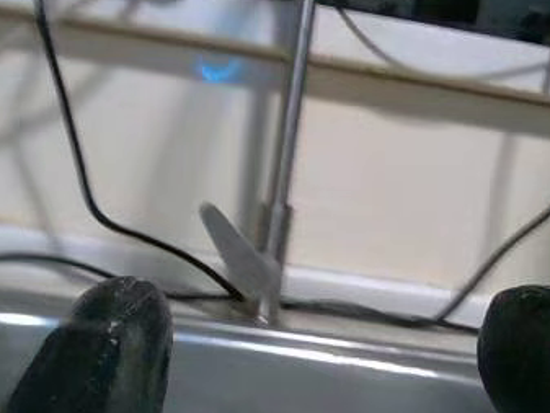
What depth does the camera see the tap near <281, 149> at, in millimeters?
~469 mm.
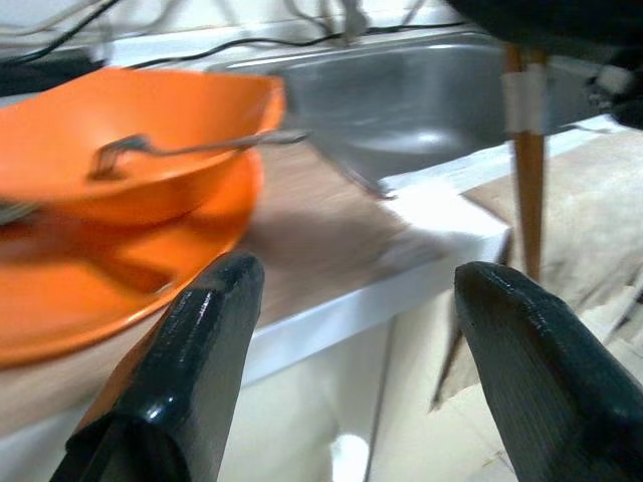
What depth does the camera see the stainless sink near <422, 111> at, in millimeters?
~773 mm.
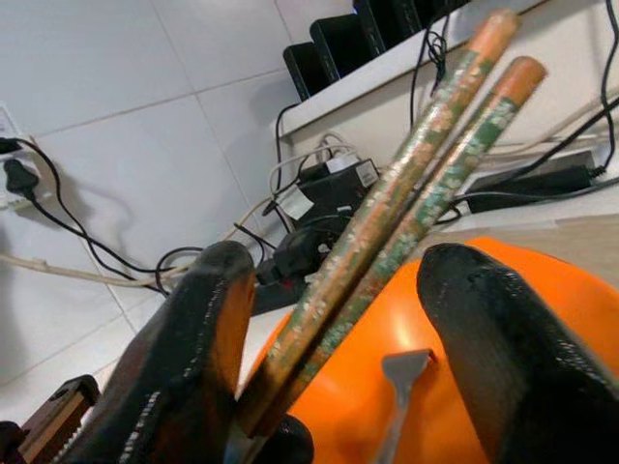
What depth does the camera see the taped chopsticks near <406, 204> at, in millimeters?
~77 mm.
